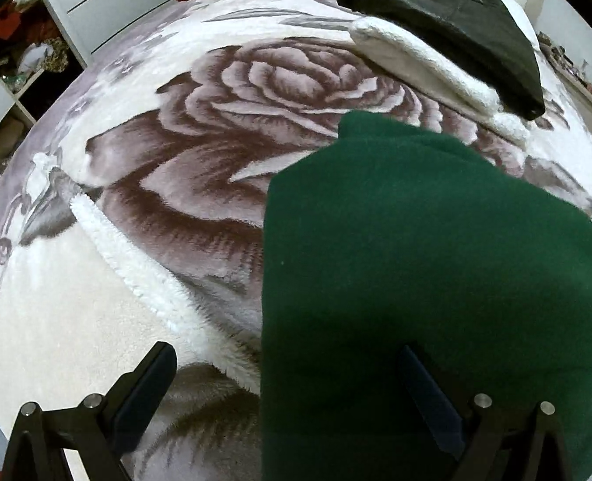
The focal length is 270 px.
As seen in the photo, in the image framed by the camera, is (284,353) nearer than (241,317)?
Yes

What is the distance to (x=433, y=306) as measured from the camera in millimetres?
122

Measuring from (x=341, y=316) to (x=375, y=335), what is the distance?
2.0 centimetres

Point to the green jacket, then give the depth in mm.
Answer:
(437, 273), 128 mm

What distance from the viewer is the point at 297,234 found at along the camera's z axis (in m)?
0.16

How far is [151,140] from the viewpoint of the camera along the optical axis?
26.6 cm

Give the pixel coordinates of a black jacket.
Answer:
[459,24]

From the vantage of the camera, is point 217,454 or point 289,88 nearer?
point 217,454

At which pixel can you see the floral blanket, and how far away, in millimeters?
(206, 151), 251 millimeters

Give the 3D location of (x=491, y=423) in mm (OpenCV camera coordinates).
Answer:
(59, 52, 50)

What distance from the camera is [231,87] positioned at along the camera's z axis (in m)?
0.30

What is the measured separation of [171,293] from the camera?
0.17 metres

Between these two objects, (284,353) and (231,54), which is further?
(231,54)

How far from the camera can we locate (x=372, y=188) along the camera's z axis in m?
0.16

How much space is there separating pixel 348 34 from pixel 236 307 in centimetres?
49.8

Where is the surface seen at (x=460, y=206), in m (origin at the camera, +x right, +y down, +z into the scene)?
(0.102, -0.023, 0.145)

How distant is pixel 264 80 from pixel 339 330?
31.4cm

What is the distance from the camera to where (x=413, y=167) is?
165mm

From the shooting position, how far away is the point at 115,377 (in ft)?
0.54

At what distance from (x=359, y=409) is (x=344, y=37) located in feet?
1.73
